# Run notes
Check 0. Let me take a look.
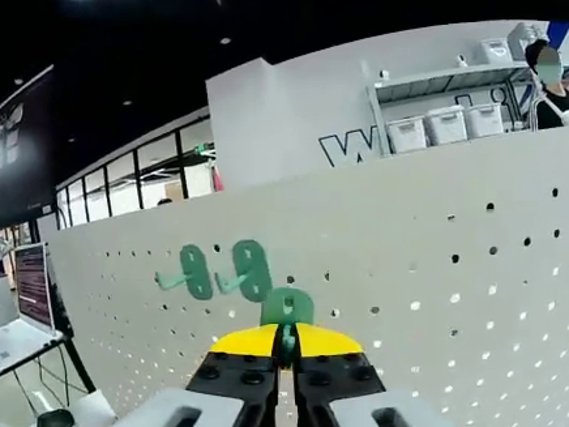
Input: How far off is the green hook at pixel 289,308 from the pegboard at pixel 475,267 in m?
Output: 0.11
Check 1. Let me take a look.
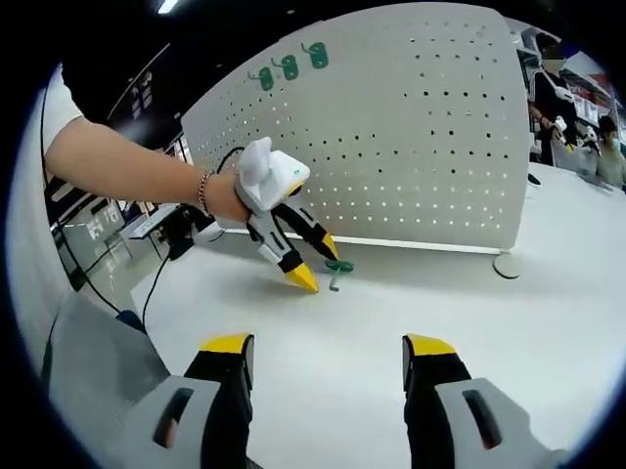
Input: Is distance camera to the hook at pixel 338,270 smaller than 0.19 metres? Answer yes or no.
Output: No
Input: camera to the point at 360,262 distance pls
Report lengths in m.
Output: 0.32
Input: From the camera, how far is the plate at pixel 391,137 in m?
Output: 0.24
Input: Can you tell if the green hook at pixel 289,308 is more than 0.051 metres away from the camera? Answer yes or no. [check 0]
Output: Yes
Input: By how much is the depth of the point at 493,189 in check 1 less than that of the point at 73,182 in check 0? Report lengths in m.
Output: 4.30
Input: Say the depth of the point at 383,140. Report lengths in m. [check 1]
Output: 0.25
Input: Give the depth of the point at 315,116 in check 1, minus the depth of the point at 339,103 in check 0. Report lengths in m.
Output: -2.20
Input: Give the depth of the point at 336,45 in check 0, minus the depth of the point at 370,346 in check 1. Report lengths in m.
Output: 2.31
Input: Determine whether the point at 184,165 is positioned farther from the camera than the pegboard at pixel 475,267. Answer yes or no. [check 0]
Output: Yes
